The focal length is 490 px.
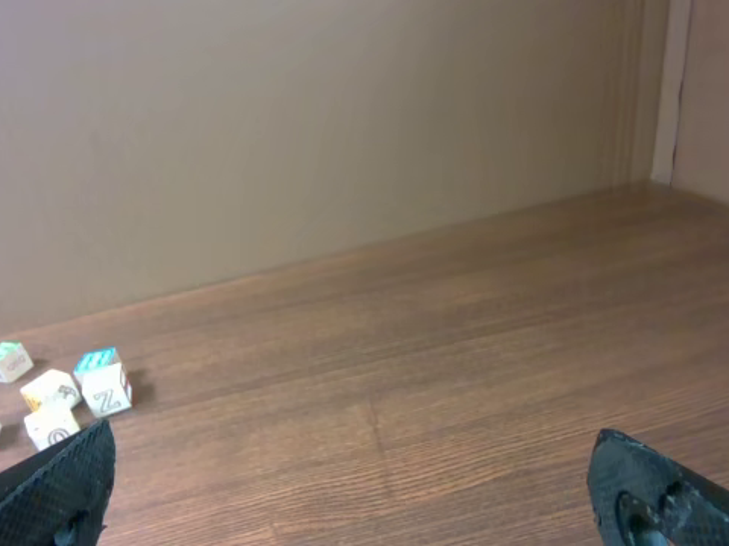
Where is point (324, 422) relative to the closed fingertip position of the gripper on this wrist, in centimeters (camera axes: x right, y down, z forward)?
(-2.8, 7.7, 27.3)

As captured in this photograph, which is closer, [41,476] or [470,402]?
[41,476]

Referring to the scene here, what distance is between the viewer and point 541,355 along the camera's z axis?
0.400 meters

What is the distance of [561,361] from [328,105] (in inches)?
14.94

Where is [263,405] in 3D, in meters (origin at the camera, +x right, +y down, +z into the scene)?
(-0.081, 0.107, 0.394)

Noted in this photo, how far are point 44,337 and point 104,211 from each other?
0.163 metres

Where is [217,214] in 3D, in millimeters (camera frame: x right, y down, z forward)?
(-178, -71, 592)

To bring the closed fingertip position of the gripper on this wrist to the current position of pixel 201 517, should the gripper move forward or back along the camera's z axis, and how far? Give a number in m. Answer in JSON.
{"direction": "forward", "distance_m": 0.212}

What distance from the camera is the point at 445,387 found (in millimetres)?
382

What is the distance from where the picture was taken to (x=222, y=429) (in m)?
0.376

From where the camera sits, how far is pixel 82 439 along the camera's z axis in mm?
83

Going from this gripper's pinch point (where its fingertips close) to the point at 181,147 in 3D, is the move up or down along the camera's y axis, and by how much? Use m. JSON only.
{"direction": "up", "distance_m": 0.177}

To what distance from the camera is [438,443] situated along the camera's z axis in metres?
0.332

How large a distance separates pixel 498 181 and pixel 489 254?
0.144 m

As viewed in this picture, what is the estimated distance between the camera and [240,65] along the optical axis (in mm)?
535

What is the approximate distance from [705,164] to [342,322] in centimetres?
54.1

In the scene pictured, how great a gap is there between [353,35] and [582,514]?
0.508m

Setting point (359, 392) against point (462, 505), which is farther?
point (359, 392)

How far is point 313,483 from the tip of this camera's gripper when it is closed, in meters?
0.248

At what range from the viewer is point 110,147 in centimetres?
53.5

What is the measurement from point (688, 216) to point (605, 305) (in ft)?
0.764

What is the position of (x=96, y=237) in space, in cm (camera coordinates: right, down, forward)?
(-31.5, -4.2, 56.9)

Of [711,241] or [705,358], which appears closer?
[705,358]

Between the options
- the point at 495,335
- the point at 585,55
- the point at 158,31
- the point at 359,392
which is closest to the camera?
the point at 359,392

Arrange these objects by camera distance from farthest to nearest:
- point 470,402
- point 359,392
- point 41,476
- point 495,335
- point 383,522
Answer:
1. point 495,335
2. point 359,392
3. point 470,402
4. point 383,522
5. point 41,476

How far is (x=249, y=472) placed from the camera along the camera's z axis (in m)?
0.335

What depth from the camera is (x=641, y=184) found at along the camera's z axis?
692 millimetres
